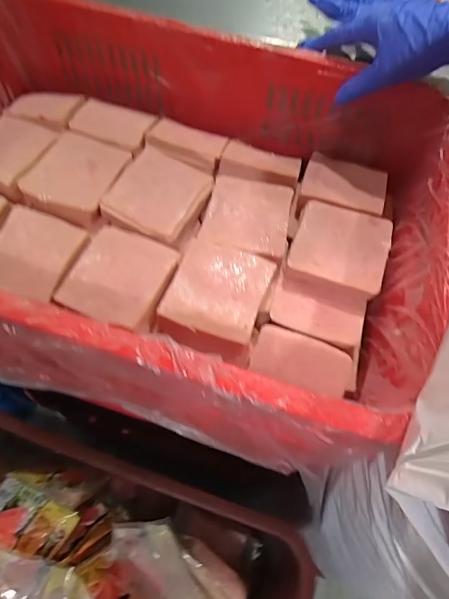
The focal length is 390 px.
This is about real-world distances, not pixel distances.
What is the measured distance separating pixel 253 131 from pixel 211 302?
259mm

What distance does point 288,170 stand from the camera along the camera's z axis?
1.449 feet

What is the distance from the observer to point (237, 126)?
19.43 inches

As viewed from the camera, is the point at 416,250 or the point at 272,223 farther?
the point at 272,223

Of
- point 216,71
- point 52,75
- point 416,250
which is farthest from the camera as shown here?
point 52,75

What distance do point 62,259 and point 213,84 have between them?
266mm

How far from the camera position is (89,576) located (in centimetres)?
52.5

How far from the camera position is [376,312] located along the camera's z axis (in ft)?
1.299

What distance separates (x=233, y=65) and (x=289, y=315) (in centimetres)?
28.0

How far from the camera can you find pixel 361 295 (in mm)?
393

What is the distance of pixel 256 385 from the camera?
0.786 ft

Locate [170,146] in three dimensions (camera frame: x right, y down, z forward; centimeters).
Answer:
(-6.3, -17.7, 45.1)

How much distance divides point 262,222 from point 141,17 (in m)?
0.263

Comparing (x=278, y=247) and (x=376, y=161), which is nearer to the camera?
(x=278, y=247)

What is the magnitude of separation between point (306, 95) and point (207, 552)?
0.580 m

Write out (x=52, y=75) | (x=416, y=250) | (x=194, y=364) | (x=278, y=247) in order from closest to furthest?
1. (x=194, y=364)
2. (x=416, y=250)
3. (x=278, y=247)
4. (x=52, y=75)

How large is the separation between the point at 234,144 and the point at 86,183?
17.5 cm

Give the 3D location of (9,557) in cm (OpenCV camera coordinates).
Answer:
(-27.4, 32.7, 49.4)

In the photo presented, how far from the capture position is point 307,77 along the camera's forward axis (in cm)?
41.9

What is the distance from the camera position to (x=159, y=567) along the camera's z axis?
19.90 inches

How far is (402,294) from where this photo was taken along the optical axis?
35.0 centimetres

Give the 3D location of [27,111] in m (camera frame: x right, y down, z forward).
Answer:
(-0.240, -0.229, 0.474)

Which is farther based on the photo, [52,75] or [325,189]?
[52,75]
